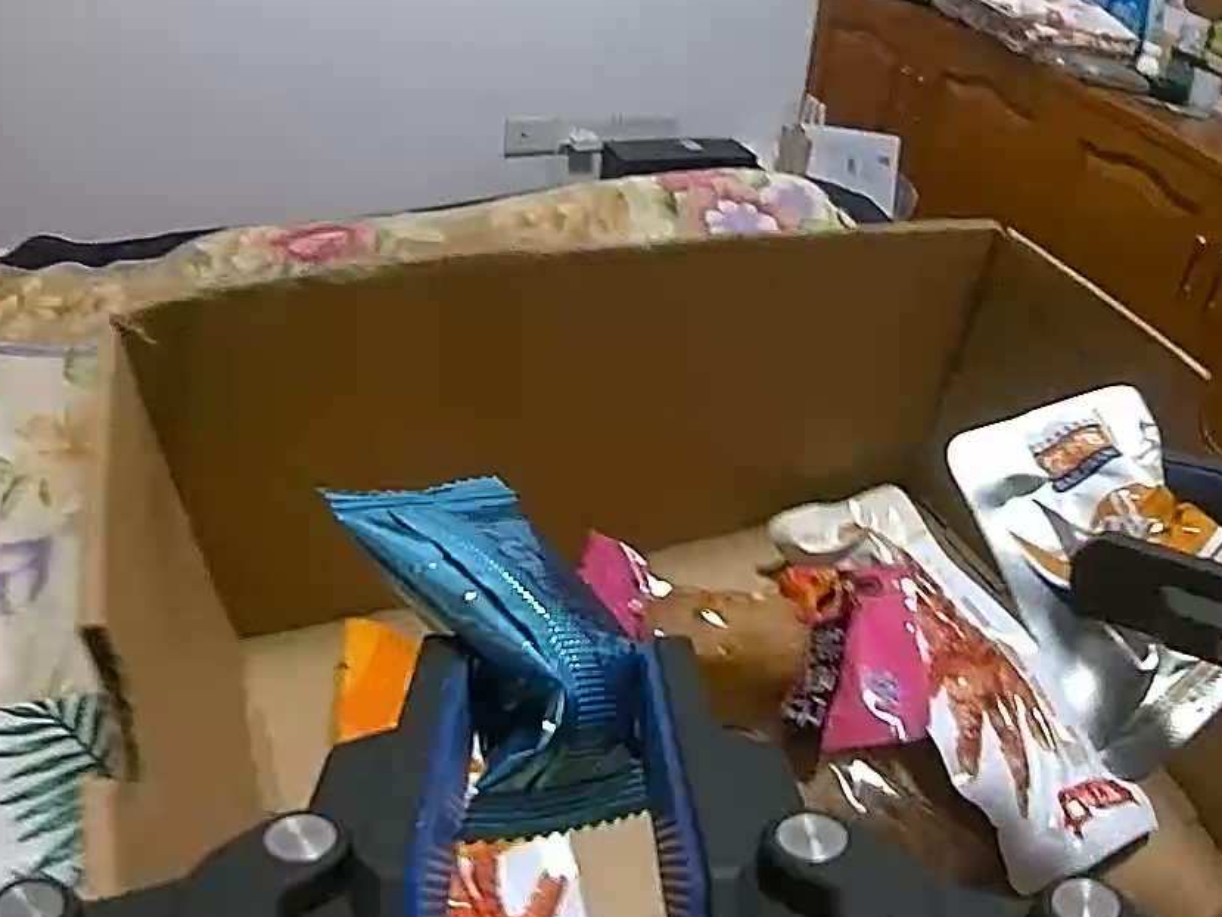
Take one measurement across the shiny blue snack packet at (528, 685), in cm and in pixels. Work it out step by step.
Real span ≈ 5.4 cm
Edge pixels: (446, 485), (585, 825)
Span in pixels = sqrt((585 - 446)^2 + (825 - 485)^2) = 367 px
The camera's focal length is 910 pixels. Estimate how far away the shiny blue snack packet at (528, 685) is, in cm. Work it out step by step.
Distance from the camera = focal length * real span / span in pixels = 910 * 5.4 / 367 = 13.4 cm
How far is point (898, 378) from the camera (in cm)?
31.8
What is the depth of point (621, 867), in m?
0.225
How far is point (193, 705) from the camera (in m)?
0.175
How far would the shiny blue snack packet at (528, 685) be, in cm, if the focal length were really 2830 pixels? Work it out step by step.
Distance from the camera = focal length * real span / span in pixels = 2830 * 5.4 / 367 = 41.6 cm
